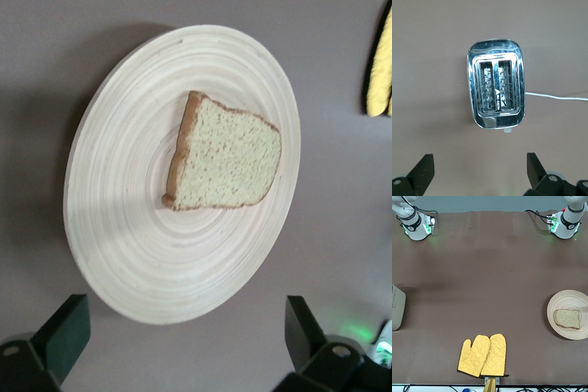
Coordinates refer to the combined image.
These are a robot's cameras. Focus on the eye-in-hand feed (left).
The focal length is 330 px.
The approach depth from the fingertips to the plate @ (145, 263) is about 17 cm.
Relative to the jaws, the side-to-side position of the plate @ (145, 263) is 5 cm to the left.
